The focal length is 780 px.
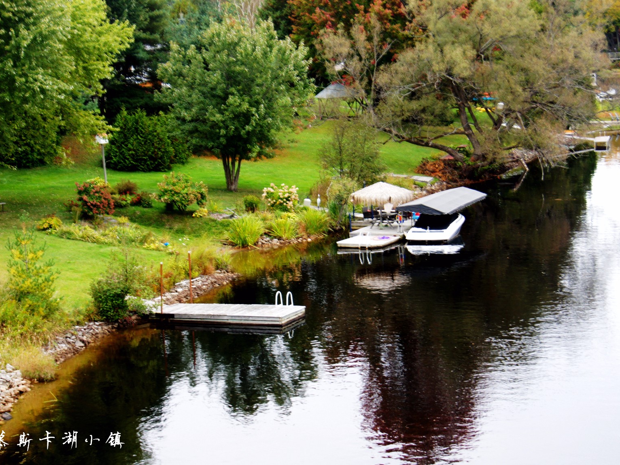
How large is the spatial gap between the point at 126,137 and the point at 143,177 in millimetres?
3595

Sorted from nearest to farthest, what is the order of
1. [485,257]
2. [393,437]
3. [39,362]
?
[393,437], [39,362], [485,257]

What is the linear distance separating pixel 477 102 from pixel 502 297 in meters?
30.0

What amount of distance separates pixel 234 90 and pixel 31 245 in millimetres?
19426

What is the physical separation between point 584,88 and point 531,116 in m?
4.21

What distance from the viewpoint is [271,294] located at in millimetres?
31912

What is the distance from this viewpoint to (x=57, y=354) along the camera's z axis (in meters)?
24.8

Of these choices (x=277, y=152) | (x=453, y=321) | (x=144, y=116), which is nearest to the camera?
(x=453, y=321)

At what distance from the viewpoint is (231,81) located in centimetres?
4459

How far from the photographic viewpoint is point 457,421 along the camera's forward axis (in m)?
20.3

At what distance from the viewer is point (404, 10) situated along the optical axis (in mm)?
58076

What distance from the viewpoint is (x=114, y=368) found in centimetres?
2437

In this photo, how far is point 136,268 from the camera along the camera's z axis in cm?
2884

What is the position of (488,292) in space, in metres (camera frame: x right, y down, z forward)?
(7.26, 2.43, 31.57)

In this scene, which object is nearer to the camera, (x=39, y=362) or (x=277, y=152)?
(x=39, y=362)

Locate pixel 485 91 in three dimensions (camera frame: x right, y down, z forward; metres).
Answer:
(12.41, -9.96, 54.95)

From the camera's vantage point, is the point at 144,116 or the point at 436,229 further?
the point at 144,116

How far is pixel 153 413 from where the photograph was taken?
70.2 ft

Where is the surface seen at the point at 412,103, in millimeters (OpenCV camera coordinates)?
(7331, -9195, 55572)

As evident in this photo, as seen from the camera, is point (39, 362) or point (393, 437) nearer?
point (393, 437)

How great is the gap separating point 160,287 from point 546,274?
1644cm

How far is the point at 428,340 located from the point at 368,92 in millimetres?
45460

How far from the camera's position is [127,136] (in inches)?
2006
